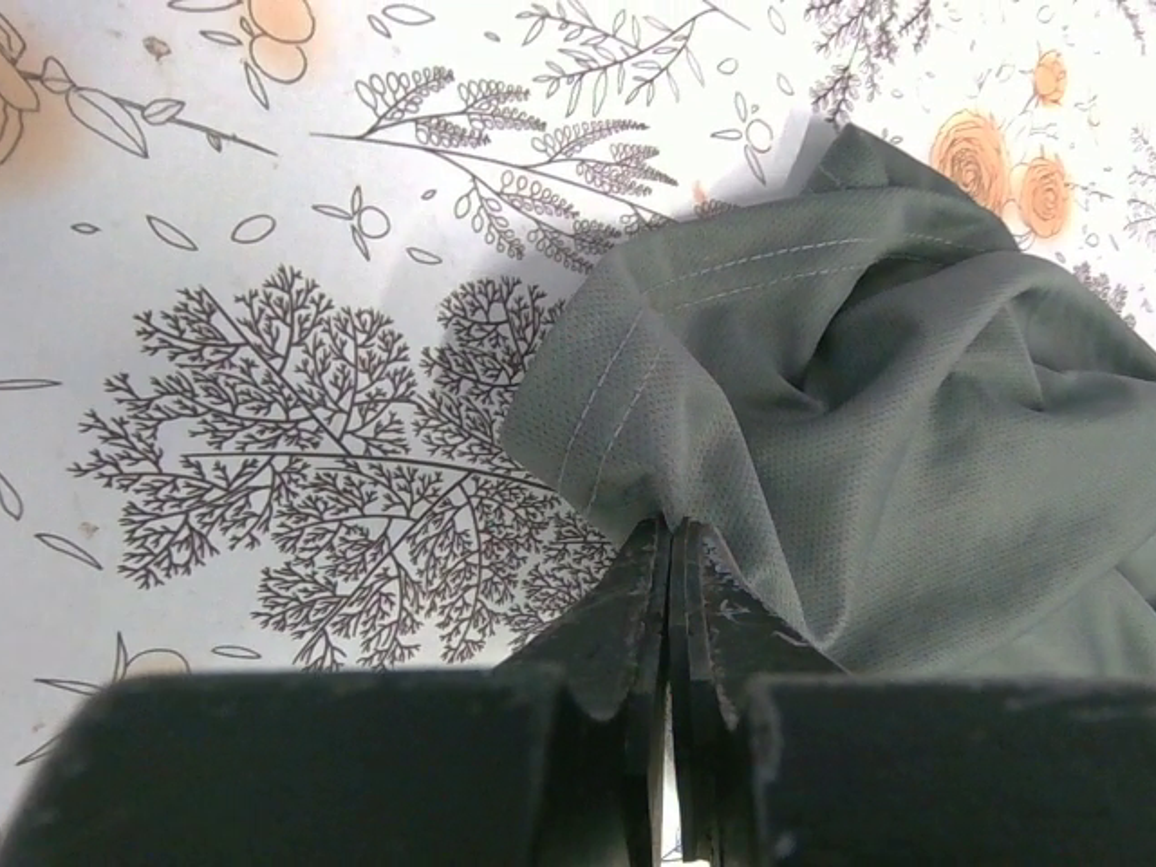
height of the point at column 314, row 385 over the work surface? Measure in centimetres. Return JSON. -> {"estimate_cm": 0.0}
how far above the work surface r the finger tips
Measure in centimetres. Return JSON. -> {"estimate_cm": 3.3}
